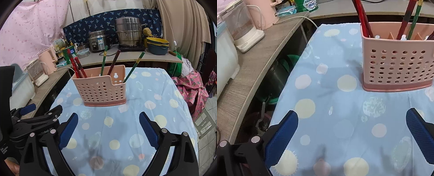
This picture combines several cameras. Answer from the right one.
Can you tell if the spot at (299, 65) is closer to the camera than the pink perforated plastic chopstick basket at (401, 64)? no
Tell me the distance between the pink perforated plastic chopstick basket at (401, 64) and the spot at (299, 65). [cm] 29 centimetres
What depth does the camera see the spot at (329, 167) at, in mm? 230 millimetres
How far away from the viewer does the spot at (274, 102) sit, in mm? 611 millimetres
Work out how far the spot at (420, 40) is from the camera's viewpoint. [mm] 168 millimetres
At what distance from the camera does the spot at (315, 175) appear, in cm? 22 centimetres
